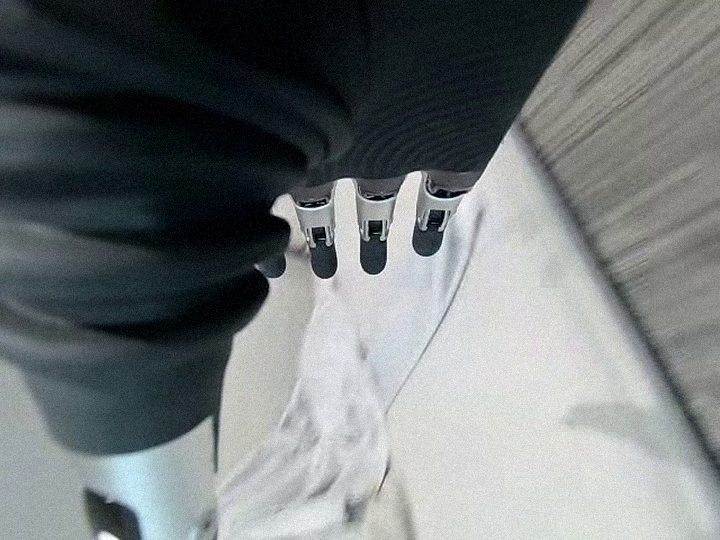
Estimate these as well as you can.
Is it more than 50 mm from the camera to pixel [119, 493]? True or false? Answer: True
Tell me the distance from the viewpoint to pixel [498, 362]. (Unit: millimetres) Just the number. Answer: 387
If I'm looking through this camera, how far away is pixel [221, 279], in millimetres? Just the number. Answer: 65
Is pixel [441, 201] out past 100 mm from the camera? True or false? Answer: True
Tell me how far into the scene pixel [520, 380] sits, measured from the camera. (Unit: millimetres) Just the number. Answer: 365
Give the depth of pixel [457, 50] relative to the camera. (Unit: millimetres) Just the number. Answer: 63
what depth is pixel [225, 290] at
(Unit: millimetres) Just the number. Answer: 67
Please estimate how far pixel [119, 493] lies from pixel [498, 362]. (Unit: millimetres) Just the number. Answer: 386
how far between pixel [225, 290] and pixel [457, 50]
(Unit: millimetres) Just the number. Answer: 60
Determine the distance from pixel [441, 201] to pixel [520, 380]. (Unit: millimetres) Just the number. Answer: 289
